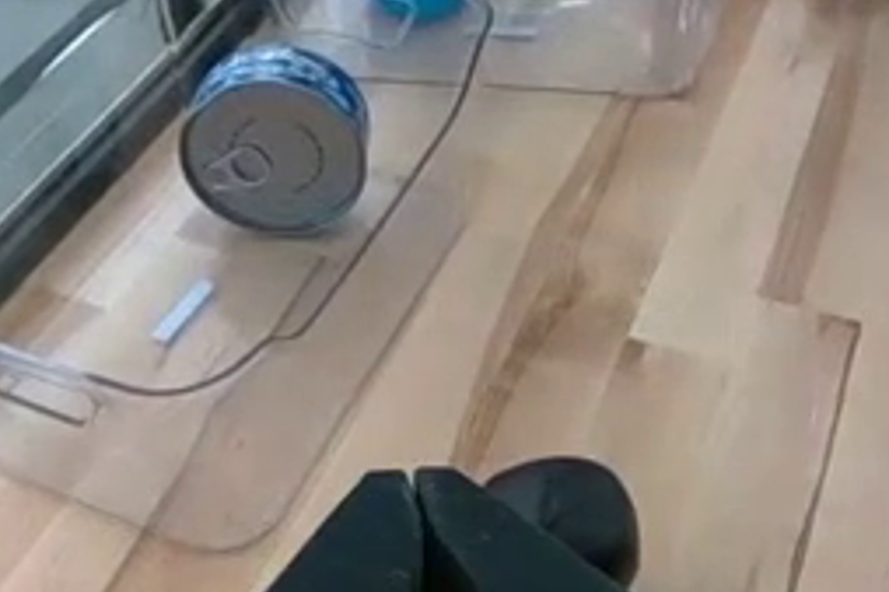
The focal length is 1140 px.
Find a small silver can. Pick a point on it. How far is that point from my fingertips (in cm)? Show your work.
Where the fingertips would meet: pixel (416, 510), depth ≈ 11.0 cm
Small silver can: pixel (278, 145), depth ≈ 50.9 cm
Ahead = object depth − fingertip depth = 50.9 − 11.0 = 39.9 cm
Right of the fingertips ≈ -2.5 cm
Down from the fingertips ≈ -9.3 cm
Total distance = √(ahead² + right² + down²) = √(39.9² + (-2.5)² + (-9.3)²) = 41.0 cm
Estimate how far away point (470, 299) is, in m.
0.507
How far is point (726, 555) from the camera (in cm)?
40.6
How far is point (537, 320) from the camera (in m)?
0.495
